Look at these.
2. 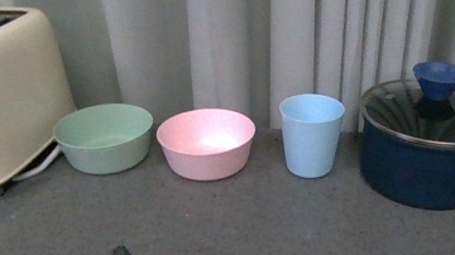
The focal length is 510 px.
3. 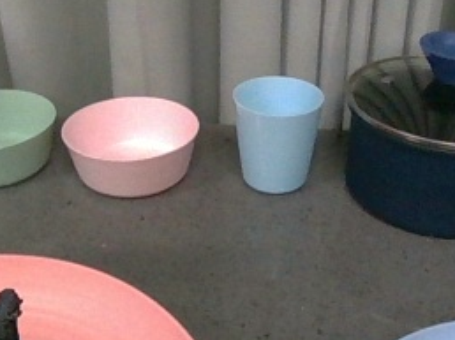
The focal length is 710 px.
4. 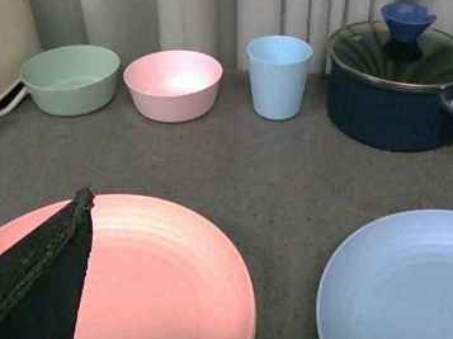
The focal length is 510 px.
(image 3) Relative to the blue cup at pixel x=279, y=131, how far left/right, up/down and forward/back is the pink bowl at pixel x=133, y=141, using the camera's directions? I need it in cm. left 13.0 centimetres, down 0.5 centimetres and forward 8.7 centimetres
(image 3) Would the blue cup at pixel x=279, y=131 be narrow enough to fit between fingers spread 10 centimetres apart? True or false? true
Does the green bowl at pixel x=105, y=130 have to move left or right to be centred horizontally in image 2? right
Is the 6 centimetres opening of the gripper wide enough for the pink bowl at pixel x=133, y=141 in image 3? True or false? false
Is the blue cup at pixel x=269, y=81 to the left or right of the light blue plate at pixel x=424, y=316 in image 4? left
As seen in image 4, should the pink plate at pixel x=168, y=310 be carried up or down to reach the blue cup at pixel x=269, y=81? up
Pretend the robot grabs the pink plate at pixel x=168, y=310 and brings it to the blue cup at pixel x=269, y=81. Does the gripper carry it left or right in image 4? right
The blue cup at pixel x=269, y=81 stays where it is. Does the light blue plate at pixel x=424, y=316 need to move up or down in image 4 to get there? up
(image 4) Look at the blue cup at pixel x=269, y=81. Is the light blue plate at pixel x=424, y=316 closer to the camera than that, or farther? closer
